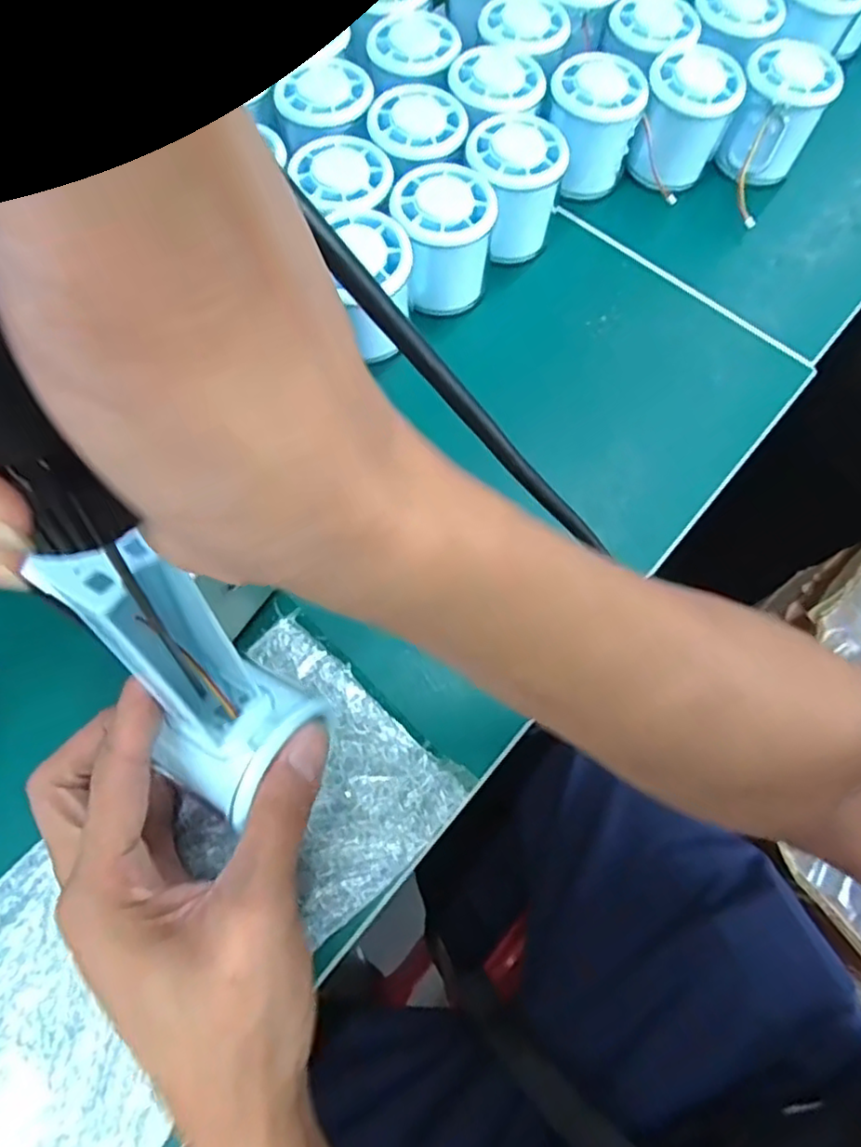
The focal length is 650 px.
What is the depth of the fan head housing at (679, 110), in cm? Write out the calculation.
Edges: (718, 48), (642, 185)
Physical span ~ 9.9 cm
Span in pixels = sqrt((718 - 642)**2 + (185 - 48)**2) = 157 px
Distance = focal length * physical span / span in pixels = 650 * 9.9 / 157 = 41.0 cm
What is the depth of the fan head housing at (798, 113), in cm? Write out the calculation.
Edges: (806, 41), (755, 186)
Physical span ~ 9.7 cm
Span in pixels = sqrt((806 - 755)**2 + (186 - 41)**2) = 154 px
Distance = focal length * physical span / span in pixels = 650 * 9.7 / 154 = 40.9 cm
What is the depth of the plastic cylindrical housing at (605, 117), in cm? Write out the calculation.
Edges: (594, 51), (594, 201)
Physical span ~ 9.3 cm
Span in pixels = 201 - 51 = 150 px
Distance = focal length * physical span / span in pixels = 650 * 9.3 / 150 = 40.3 cm
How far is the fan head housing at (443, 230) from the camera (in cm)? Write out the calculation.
Edges: (443, 162), (443, 317)
Physical span ~ 8.9 cm
Span in pixels = 317 - 162 = 155 px
Distance = focal length * physical span / span in pixels = 650 * 8.9 / 155 = 37.3 cm
